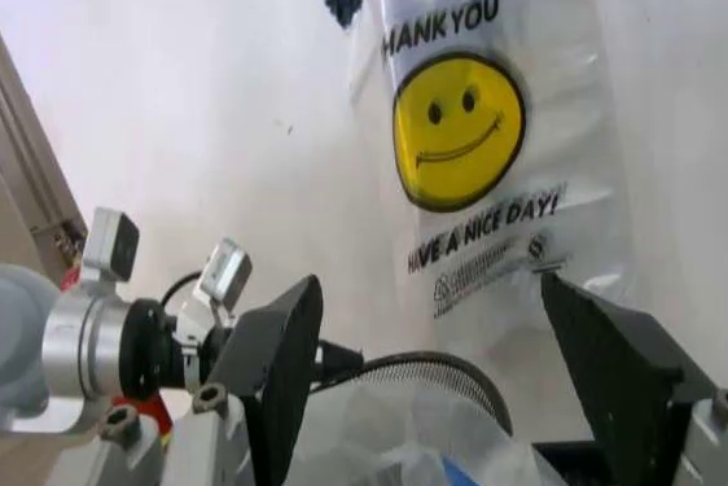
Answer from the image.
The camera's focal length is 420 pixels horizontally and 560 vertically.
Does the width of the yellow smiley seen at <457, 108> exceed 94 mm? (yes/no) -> Yes
